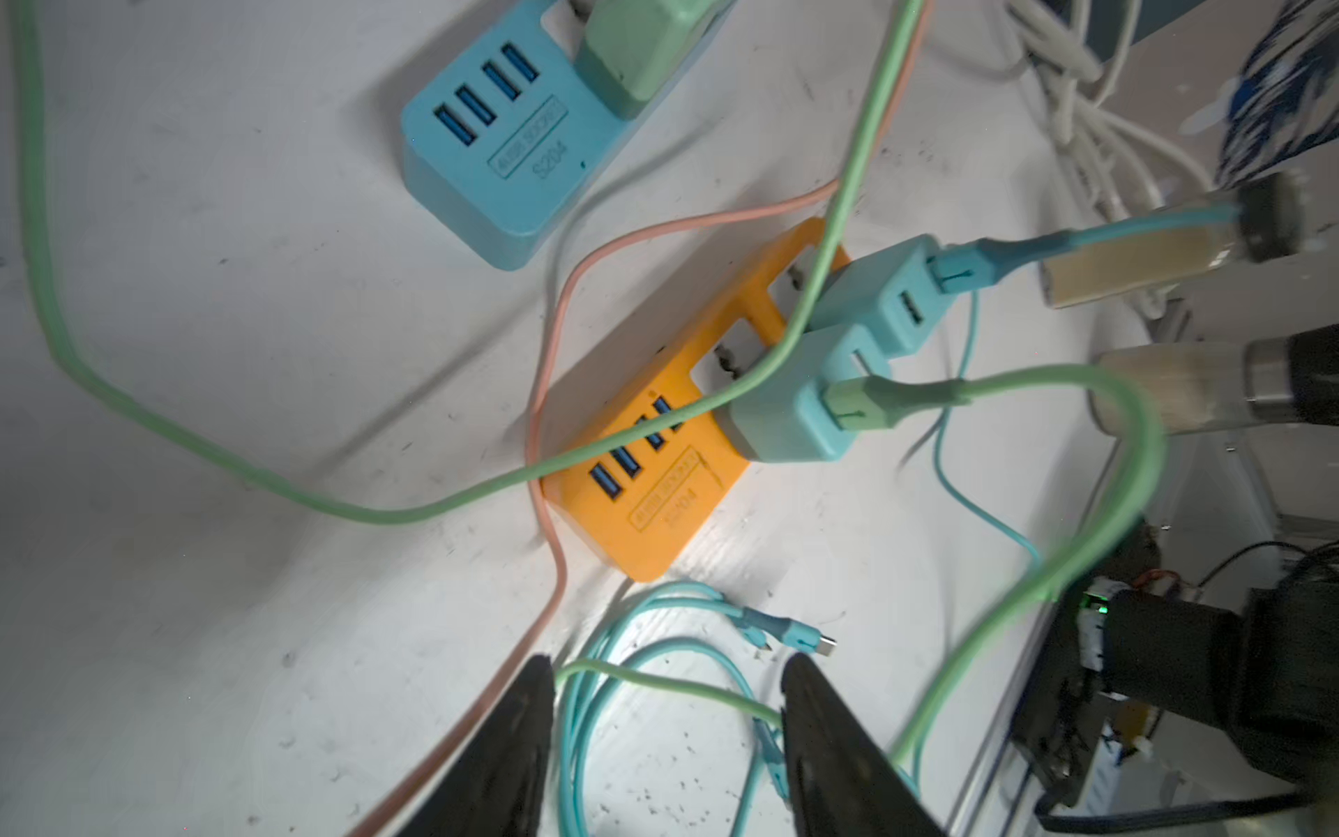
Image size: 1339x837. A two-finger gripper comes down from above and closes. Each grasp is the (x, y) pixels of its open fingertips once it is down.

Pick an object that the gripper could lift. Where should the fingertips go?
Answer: [[743, 678], [757, 558]]

